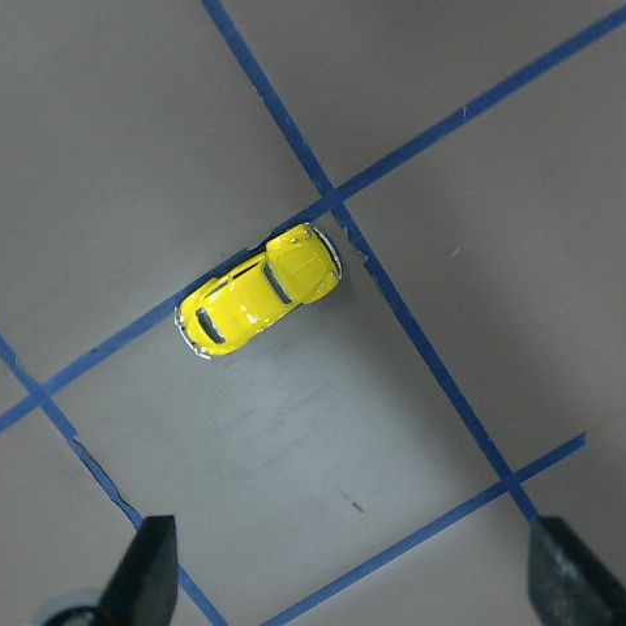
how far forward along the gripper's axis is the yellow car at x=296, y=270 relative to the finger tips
~22.4cm
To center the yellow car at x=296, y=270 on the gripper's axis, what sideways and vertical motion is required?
1.8cm left; 6.0cm up
